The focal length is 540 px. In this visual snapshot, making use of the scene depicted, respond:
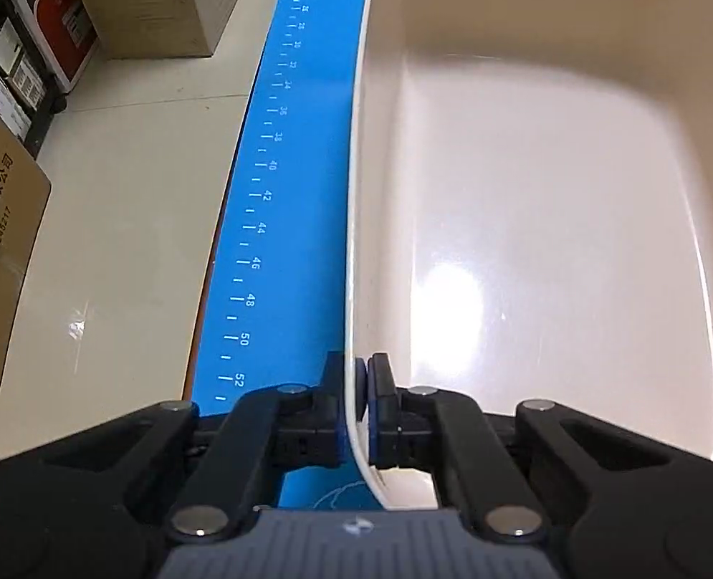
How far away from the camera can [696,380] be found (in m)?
0.234

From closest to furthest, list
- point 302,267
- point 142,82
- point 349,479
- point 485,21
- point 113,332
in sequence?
point 349,479 → point 302,267 → point 485,21 → point 113,332 → point 142,82

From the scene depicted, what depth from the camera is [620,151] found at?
288mm

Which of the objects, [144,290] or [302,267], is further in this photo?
[144,290]

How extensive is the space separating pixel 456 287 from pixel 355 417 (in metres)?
0.150

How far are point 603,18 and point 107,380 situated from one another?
74.8 centimetres

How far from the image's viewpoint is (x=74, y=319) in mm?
752

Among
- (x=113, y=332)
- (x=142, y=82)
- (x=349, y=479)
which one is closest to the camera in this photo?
(x=349, y=479)

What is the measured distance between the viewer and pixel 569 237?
10.53 inches

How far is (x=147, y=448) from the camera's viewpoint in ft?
0.252

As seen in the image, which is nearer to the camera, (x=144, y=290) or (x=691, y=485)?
(x=691, y=485)

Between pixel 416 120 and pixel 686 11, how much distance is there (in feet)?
0.613

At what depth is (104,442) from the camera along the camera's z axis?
0.257ft

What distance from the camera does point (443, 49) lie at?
31.1cm

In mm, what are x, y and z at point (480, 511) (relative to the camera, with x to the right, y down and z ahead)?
(16, 29, 64)

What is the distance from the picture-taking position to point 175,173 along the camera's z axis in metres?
0.855

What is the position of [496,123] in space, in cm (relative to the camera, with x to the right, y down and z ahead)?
(8.3, -9.7, 29.8)

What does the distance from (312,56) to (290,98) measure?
3.9 centimetres

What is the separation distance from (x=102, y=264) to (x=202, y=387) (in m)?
0.647

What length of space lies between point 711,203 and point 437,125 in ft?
0.563

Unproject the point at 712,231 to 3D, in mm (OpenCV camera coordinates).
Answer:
(204, -29, 256)

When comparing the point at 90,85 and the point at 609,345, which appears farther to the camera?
the point at 90,85

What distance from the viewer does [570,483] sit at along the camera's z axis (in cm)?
7.0
